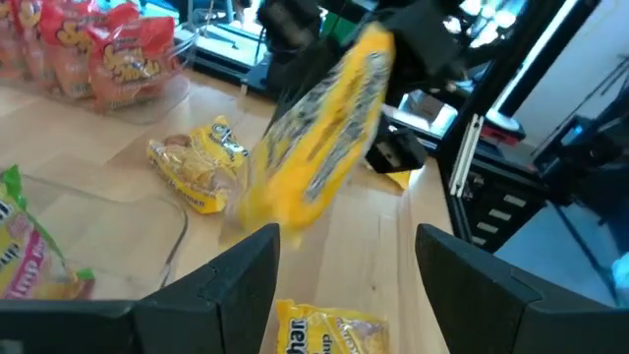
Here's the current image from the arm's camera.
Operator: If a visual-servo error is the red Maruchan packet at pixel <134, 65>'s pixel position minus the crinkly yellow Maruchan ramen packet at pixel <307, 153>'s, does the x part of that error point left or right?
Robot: Left.
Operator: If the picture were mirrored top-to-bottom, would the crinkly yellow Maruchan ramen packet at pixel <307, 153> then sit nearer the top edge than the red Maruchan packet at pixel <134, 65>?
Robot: Yes.
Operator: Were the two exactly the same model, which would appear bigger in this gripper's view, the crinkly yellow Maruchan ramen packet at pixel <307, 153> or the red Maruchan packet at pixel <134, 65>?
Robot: The crinkly yellow Maruchan ramen packet.
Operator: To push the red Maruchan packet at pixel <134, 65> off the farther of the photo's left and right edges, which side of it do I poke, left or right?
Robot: Left.
